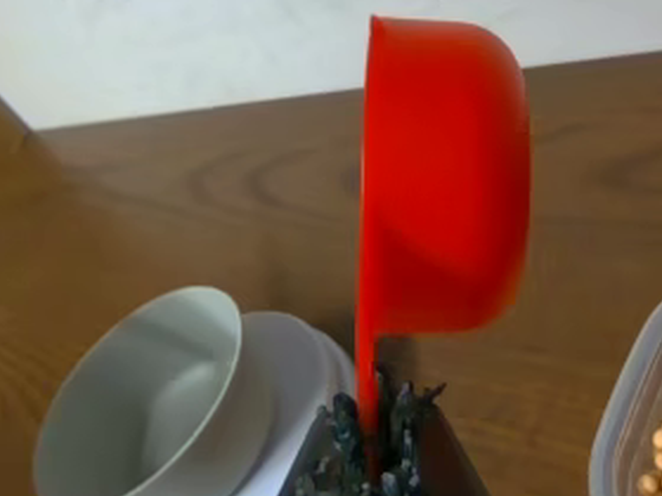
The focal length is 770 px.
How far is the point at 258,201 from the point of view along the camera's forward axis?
23.73 inches

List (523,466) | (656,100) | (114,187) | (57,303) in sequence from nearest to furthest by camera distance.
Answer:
(523,466) < (656,100) < (57,303) < (114,187)

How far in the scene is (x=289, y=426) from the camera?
1.178ft

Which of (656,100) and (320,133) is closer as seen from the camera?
(656,100)

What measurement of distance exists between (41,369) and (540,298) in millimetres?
405

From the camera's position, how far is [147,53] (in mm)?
773

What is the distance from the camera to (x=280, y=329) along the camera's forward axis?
0.409 meters

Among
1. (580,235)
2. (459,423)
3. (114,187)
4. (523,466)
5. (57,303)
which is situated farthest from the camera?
(114,187)

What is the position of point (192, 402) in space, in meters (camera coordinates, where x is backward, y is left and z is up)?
(-0.403, 0.071, -0.079)

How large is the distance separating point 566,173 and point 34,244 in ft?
1.873

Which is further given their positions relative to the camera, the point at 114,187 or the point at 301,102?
the point at 114,187

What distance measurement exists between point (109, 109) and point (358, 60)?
1.384 ft

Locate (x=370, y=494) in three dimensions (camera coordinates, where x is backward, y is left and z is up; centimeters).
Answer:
(-7.9, -0.4, -2.5)

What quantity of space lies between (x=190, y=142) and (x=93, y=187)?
13.3cm

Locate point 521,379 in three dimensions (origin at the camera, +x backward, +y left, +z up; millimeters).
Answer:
(-354, -88, -60)

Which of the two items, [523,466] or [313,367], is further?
[313,367]

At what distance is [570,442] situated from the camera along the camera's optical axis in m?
0.319

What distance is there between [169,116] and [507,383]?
1.935 ft

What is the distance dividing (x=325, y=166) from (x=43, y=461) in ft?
0.980

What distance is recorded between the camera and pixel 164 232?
2.137 feet

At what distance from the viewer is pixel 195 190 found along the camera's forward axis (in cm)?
67.8

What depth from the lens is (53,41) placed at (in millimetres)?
860

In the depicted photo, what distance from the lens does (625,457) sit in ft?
0.751
